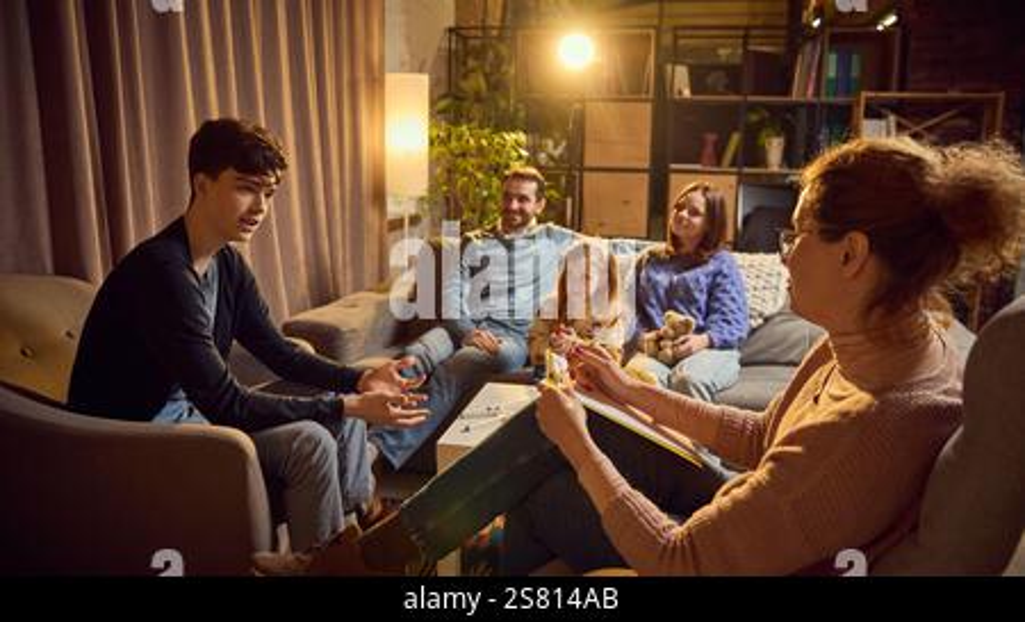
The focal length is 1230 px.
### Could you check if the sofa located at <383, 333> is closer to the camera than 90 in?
no

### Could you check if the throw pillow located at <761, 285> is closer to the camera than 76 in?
no

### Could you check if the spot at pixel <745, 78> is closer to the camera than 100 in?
no

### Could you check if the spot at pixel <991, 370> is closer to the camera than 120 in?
yes

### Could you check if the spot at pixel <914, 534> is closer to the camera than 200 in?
yes

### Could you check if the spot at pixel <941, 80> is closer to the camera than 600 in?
yes

